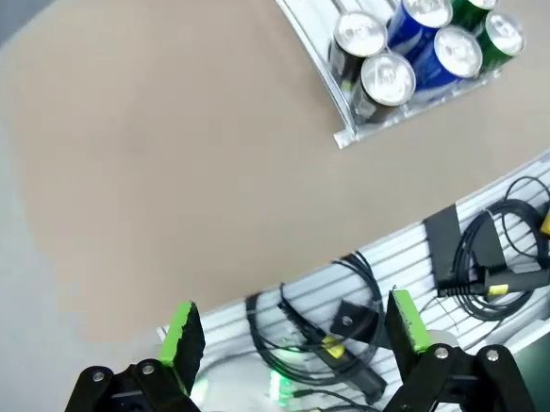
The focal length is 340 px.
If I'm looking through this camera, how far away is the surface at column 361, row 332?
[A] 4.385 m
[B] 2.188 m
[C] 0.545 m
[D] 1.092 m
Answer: C
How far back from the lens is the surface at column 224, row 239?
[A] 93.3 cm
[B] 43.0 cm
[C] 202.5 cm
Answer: B
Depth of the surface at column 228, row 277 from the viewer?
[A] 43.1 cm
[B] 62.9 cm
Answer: A
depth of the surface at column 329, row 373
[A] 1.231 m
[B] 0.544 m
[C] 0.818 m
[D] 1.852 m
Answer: B
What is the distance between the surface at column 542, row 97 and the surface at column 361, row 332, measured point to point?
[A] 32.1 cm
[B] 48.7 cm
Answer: B
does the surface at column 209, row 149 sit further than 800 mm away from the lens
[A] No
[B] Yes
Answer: A
